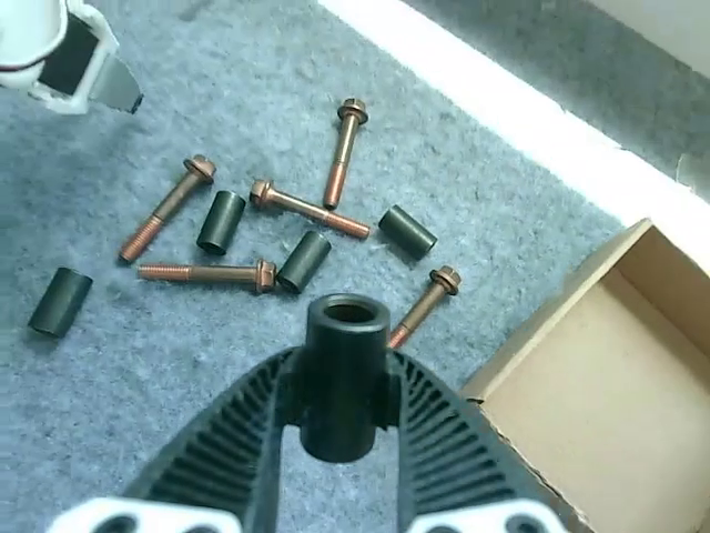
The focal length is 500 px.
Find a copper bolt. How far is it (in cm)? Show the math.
Position in the image: (201, 169)
Edge pixels: (119, 250), (209, 160)
Apparent size = sqrt((209 - 119)^2 + (250 - 160)^2) = 127 px
Physical size ≈ 7.2 cm
Depth = focal length * physical size / apparent size = 500 * 7.2 / 127 = 28.3 cm
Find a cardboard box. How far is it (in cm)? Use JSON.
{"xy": [597, 389], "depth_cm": 30.0}
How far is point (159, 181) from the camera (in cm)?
30.5
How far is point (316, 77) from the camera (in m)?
0.348
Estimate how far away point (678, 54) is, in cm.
40.7
